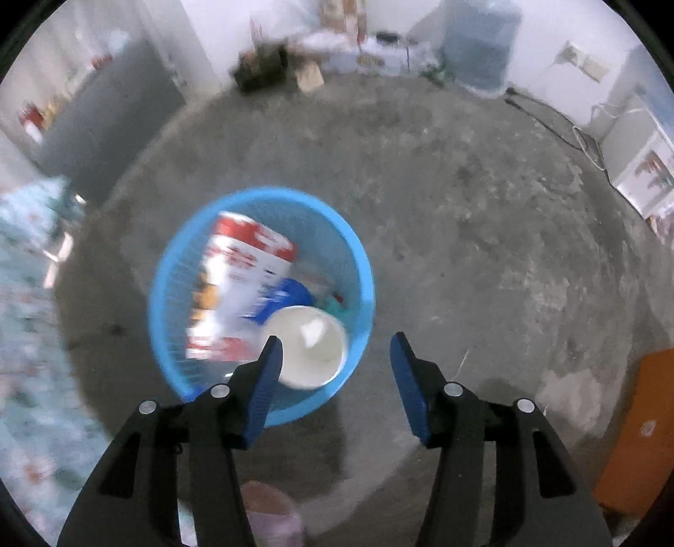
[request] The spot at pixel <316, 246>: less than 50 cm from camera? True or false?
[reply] true
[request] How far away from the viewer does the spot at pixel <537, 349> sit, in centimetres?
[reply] 39.1
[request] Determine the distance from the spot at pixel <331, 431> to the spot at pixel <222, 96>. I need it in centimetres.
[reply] 115.3
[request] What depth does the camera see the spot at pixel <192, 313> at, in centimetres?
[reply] 31.1
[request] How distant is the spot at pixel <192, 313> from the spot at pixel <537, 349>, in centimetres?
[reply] 62.0
